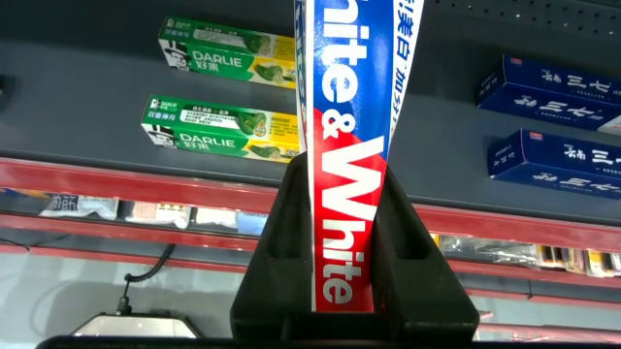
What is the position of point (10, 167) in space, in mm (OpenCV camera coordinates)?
(-303, -13, 317)

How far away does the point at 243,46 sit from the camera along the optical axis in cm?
33.7

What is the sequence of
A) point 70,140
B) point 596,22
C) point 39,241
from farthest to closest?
point 39,241 → point 596,22 → point 70,140

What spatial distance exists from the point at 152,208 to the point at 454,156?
2.048 feet

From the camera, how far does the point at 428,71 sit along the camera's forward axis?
41.8 centimetres

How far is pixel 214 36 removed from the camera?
336 millimetres

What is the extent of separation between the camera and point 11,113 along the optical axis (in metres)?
0.325

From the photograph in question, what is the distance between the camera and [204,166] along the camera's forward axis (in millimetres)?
335

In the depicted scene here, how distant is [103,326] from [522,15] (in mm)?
1242

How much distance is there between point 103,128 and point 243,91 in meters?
0.154

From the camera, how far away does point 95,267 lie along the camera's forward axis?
3.623 feet

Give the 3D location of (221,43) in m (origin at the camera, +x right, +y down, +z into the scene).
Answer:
(-0.094, -0.146, 0.335)

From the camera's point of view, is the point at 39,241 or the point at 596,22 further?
the point at 39,241

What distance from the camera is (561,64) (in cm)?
45.3

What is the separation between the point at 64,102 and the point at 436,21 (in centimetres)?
48.5

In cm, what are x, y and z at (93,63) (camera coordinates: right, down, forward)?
(-24.8, -13.4, 35.7)

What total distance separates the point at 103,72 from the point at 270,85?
19.0 centimetres

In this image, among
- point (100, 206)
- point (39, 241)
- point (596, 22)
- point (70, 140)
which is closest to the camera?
point (70, 140)

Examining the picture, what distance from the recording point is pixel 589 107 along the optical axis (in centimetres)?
37.7

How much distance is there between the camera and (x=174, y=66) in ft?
1.198

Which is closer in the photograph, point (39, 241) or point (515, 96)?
point (515, 96)

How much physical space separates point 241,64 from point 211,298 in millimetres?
982
